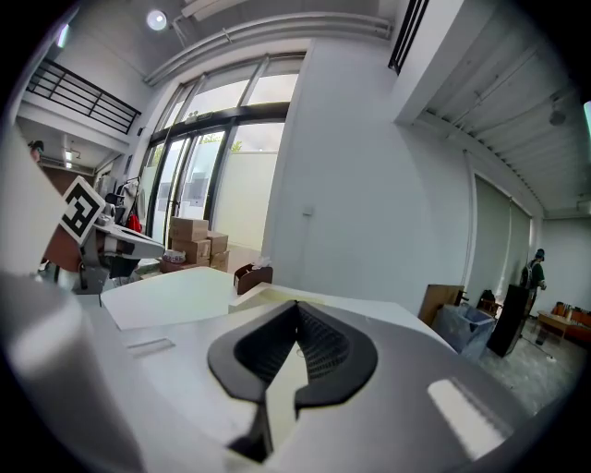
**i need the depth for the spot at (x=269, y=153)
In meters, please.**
1.572

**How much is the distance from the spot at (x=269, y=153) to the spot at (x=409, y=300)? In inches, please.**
88.3

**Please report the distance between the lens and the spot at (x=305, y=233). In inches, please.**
47.5

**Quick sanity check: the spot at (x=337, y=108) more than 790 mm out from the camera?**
yes

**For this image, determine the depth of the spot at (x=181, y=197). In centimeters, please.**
175.8

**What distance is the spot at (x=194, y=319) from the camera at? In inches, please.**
12.4

